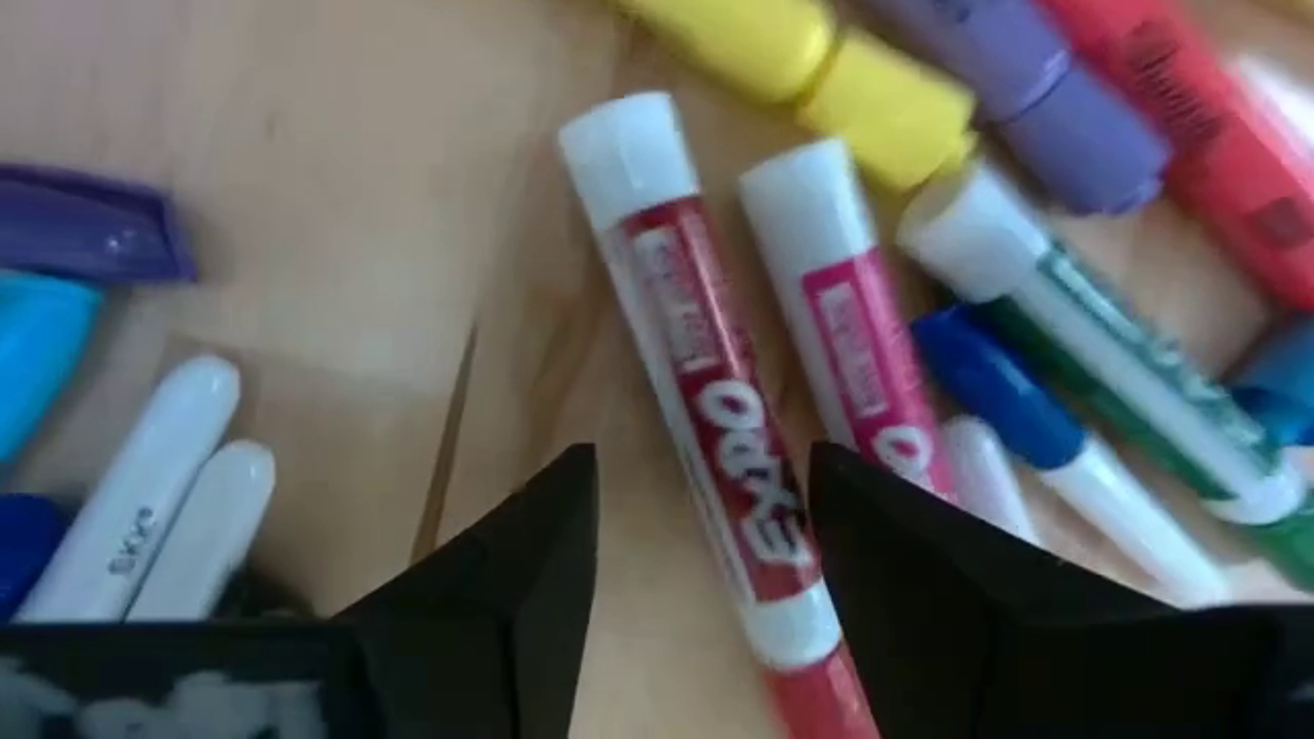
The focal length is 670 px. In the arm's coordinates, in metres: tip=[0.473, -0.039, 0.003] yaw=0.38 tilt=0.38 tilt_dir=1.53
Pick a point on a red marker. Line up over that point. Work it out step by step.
Red marker: at (699, 380)
Spot straight below the gripper: (717, 483)
Gap right in the picture: about -0.004 m
Gap up in the picture: about 0.017 m
Picture right, in the arm's axes = (cos(yaw), sin(yaw)) = (cos(0.38), sin(0.38)) = (0.929, 0.371)
Picture up, in the arm's axes = (-sin(yaw), cos(yaw)) = (-0.371, 0.929)
Move = gap right * picture right + gap up * picture up = -0.004 * (0.929, 0.371) + 0.017 * (-0.371, 0.929) = (-0.010, 0.014) m
Target = tip + move = (0.473, -0.039) + (-0.010, 0.014) = (0.463, -0.025) m
Distance to move = sqrt((-0.010)^2 + 0.014^2) = 0.017 m
Lined up before moving (within 0.02 m)? 0.017 < 0.02, so yes
